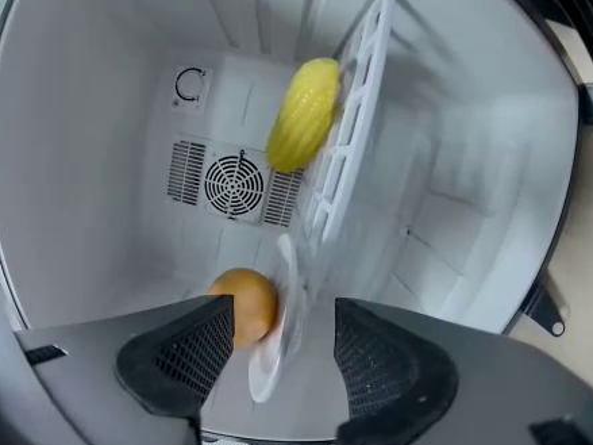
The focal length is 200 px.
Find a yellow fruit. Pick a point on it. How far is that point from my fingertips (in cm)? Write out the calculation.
Where the fingertips would meet: at (270, 297), depth ~ 10.7 cm
Yellow fruit: at (301, 125), depth ~ 14.6 cm
Forward = object depth - fingertip depth = 14.6 - 10.7 = 3.9 cm
Right of the fingertips ~ 2.1 cm
Down from the fingertips ~ -11.1 cm
Total distance = sqrt(forward**2 + right**2 + down**2) = sqrt(3.9**2 + 2.1**2 + (-11.1)**2) = 12.0 cm
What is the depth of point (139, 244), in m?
0.271
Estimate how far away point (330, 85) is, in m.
0.115
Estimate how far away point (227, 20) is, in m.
0.148
